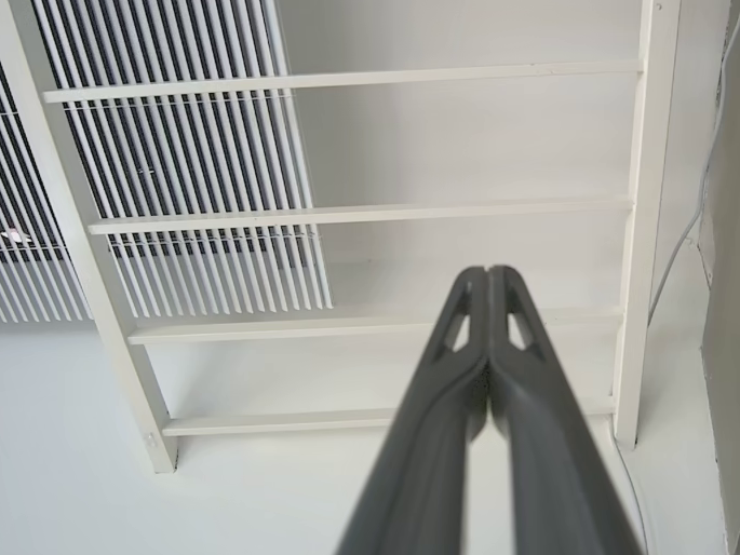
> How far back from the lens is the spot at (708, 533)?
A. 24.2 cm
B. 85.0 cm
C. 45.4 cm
B. 85.0 cm
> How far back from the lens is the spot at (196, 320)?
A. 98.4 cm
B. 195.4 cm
A. 98.4 cm
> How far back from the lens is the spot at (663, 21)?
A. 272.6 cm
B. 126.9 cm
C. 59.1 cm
C. 59.1 cm
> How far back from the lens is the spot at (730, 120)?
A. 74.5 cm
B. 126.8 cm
A. 74.5 cm
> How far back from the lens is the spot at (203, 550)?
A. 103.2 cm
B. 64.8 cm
A. 103.2 cm
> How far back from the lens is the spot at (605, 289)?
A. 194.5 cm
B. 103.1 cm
B. 103.1 cm
